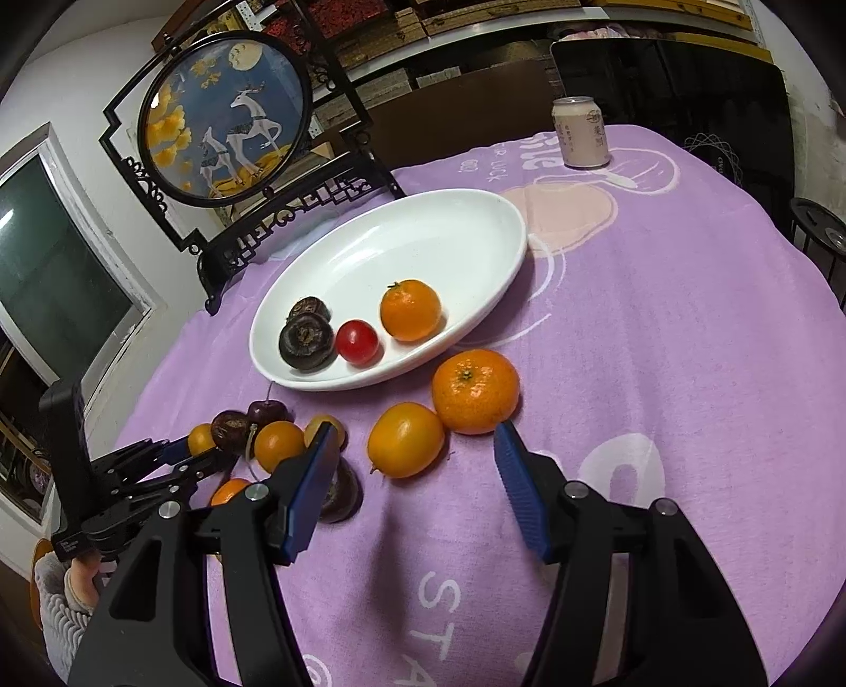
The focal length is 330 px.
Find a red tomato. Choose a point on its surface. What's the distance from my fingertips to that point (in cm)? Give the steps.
Where the fingertips would meet: pixel (421, 434), depth ≈ 12.9 cm
Red tomato: pixel (357, 342), depth ≈ 21.0 cm
Ahead = object depth - fingertip depth = 21.0 - 12.9 = 8.1 cm
Right of the fingertips ≈ -4.1 cm
Down from the fingertips ≈ -3.8 cm
Straight-line distance = √(ahead² + right² + down²) = √(8.1² + (-4.1)² + (-3.8)²) = 9.8 cm
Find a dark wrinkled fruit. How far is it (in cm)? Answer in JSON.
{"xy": [306, 340], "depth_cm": 23.2}
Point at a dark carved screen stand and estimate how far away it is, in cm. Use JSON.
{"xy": [357, 173], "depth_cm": 48.0}
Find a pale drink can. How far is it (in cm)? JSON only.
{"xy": [580, 124], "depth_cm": 28.2}
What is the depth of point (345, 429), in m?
0.20
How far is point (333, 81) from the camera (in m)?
0.36
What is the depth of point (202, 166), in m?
0.39
